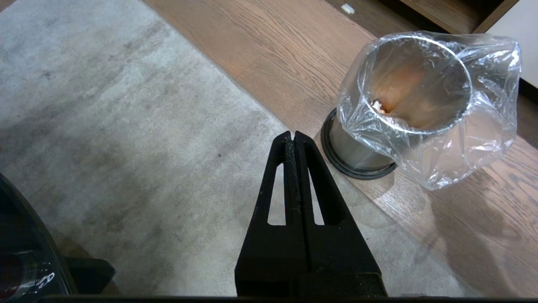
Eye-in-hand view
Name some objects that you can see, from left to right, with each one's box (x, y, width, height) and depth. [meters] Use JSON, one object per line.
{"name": "black plastic object", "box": [321, 108, 76, 72], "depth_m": 0.737}
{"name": "metal trash can", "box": [322, 35, 151, 145], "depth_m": 0.591}
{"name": "clear plastic bag", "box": [337, 32, 184, 158], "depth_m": 0.522}

